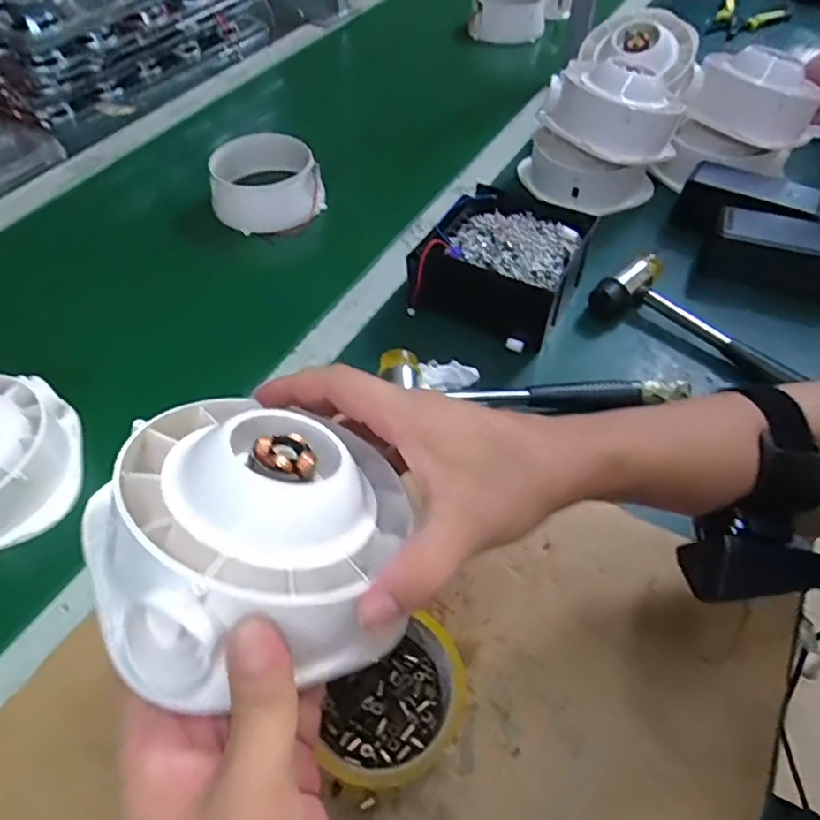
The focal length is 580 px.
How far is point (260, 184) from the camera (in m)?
0.622
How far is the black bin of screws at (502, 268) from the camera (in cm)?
54.6
